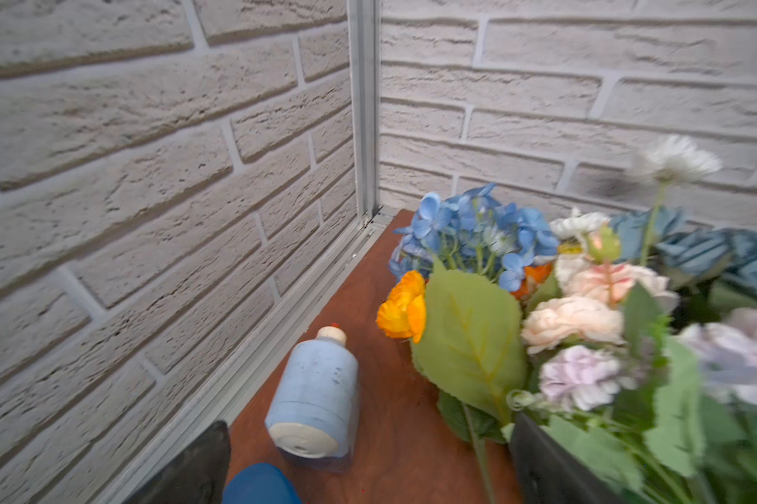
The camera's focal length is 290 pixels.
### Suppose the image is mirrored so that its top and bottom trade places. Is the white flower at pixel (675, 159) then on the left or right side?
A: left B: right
B

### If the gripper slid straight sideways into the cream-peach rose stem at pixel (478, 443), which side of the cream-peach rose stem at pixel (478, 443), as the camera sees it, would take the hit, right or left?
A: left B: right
A

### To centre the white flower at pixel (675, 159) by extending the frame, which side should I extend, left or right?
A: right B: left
A

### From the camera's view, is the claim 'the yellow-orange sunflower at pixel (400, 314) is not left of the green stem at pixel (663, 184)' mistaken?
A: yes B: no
A

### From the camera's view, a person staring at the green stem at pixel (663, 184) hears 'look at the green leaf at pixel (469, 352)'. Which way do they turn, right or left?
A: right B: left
B

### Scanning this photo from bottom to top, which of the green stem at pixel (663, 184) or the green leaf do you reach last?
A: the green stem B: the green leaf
A

